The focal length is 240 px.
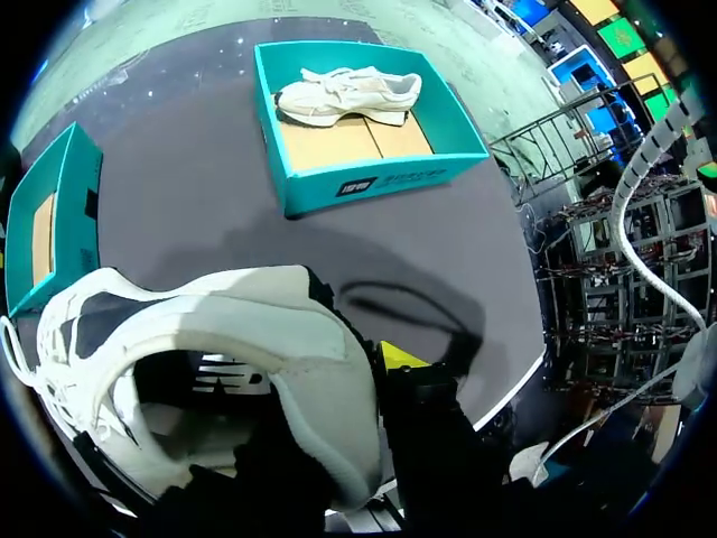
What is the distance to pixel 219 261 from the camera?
327 millimetres

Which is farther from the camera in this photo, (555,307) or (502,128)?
(502,128)

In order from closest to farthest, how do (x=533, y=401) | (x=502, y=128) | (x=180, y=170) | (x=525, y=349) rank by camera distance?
(x=180, y=170) < (x=525, y=349) < (x=533, y=401) < (x=502, y=128)

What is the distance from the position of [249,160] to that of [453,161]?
35.4 cm

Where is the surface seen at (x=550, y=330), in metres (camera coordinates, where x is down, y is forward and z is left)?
(0.747, 1.810, -1.933)

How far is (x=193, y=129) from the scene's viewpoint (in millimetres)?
326

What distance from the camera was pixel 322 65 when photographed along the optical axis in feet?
1.170

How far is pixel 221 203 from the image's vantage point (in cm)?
33.9

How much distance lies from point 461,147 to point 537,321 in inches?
22.96

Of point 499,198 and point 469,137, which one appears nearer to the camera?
point 469,137

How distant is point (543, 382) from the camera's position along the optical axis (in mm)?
1698

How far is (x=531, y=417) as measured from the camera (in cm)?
157.5

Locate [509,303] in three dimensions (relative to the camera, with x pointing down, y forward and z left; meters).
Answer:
(0.121, 0.540, -0.387)

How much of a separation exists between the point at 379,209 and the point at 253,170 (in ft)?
0.788

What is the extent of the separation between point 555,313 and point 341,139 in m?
2.642

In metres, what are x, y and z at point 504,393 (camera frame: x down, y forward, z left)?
(0.388, 0.507, -0.402)

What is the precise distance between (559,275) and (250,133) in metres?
2.347

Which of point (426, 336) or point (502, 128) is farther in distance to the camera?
point (502, 128)

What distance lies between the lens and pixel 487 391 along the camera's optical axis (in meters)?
0.482

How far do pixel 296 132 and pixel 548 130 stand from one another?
12.414 ft

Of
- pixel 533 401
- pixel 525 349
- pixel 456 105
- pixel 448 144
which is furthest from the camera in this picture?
pixel 533 401

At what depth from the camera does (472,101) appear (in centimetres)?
193.6

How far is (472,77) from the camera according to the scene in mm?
2062
